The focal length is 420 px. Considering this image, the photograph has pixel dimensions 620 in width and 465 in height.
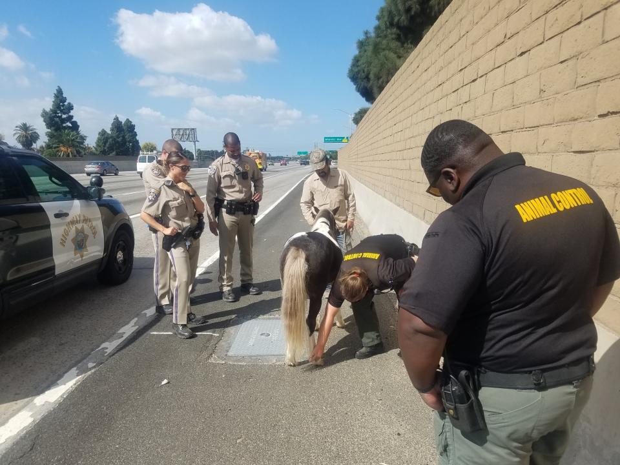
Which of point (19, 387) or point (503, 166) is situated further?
point (19, 387)

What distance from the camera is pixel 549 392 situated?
4.58ft

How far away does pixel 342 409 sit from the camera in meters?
3.16

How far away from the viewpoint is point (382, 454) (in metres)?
2.67

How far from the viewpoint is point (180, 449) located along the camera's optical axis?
8.86 feet

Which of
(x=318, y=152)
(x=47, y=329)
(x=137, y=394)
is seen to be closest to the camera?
(x=137, y=394)

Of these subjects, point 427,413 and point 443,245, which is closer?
point 443,245

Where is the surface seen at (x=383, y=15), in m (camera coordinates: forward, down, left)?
(28.73, -14.92, -5.05)

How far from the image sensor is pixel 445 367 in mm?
1569

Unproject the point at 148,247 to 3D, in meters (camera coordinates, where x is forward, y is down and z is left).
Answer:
(8.86, 0.32, 3.43)

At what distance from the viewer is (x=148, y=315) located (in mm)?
5039

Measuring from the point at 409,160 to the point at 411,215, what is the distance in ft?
3.45

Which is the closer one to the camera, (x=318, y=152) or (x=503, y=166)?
(x=503, y=166)

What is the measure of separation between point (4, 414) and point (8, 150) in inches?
111

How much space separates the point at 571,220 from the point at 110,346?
4218 mm

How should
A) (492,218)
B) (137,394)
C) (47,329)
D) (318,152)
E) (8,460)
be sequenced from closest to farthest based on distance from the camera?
(492,218) → (8,460) → (137,394) → (47,329) → (318,152)

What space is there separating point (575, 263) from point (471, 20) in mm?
4184

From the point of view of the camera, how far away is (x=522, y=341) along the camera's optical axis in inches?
53.9

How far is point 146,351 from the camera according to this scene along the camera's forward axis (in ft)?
13.5

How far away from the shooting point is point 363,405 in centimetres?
321

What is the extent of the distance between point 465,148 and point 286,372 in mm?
2808

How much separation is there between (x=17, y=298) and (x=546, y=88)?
4.83 m

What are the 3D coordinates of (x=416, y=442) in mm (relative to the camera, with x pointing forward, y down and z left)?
(2795, 1408, -716)
